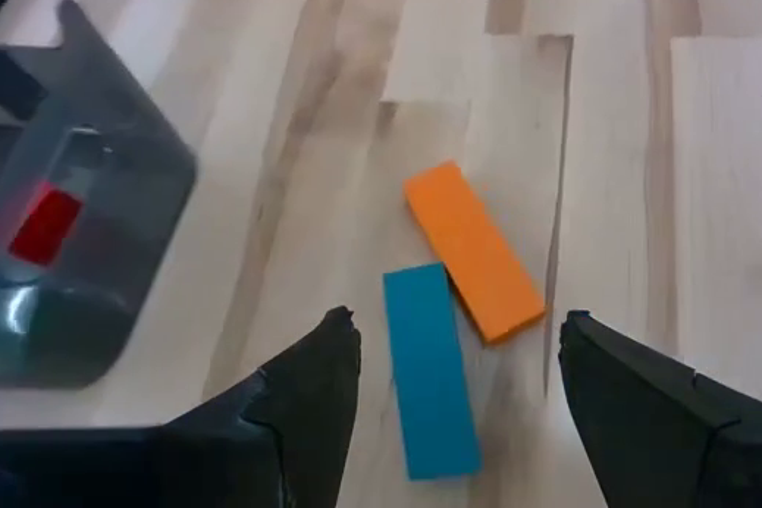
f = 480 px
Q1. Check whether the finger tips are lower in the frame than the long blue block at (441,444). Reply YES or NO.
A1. NO.

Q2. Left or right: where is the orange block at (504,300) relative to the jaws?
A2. Right.

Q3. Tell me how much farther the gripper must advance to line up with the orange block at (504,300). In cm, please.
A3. Around 5.7 centimetres.

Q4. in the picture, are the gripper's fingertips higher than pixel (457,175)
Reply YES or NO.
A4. NO.

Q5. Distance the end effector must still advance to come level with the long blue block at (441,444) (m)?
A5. Around 0.028 metres.

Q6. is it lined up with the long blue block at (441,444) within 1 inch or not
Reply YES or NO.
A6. NO.

